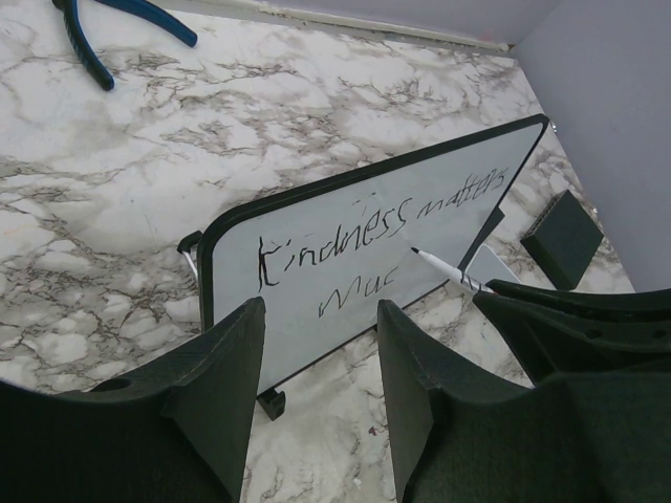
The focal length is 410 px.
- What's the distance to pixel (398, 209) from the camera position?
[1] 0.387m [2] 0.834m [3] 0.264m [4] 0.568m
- [3]
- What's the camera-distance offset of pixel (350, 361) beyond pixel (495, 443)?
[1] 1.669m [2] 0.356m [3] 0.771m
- [2]
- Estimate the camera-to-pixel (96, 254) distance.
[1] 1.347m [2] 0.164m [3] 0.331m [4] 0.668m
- [3]
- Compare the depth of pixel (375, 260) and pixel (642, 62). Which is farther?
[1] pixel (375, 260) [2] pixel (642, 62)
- [2]
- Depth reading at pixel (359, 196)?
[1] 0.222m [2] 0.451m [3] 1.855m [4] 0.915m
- [1]
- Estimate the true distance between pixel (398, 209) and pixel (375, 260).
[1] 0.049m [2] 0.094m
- [1]
